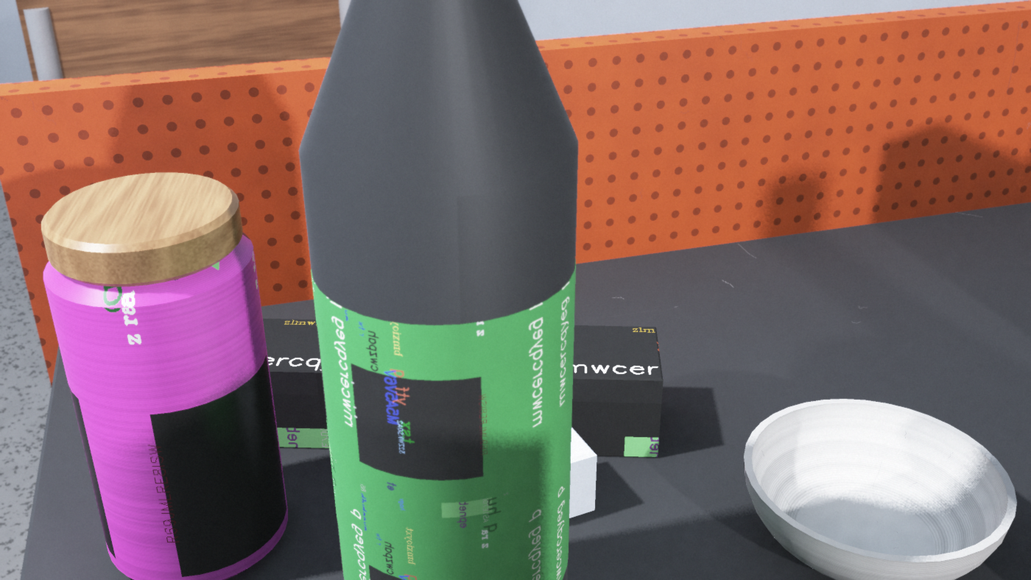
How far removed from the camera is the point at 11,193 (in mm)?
531

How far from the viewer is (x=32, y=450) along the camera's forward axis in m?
1.870

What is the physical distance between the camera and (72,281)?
34.7 centimetres

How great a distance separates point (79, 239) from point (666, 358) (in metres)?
0.303

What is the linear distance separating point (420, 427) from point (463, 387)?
1.8 centimetres

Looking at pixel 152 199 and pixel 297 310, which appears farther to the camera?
pixel 297 310

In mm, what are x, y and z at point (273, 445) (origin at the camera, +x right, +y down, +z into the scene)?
(-91, 59, 405)

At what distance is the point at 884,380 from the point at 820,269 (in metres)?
0.121

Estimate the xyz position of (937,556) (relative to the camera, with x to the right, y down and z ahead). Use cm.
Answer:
(14.5, 9.1, 36.9)

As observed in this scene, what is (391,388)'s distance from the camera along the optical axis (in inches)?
11.41

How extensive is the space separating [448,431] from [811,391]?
10.94 inches

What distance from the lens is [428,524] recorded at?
0.310 metres

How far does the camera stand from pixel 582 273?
0.631 m

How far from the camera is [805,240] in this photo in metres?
0.669

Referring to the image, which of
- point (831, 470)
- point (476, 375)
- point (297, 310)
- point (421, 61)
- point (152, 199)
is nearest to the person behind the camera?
point (421, 61)

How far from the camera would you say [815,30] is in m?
0.616

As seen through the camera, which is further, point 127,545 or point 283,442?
point 283,442
